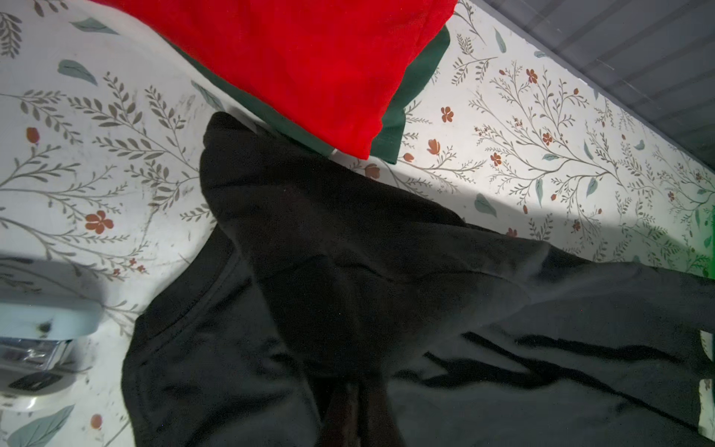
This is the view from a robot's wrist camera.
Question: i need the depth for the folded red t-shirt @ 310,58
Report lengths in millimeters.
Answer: 168 millimeters

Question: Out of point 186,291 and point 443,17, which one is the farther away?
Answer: Point 443,17

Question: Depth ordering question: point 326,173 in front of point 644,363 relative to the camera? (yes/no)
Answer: Yes

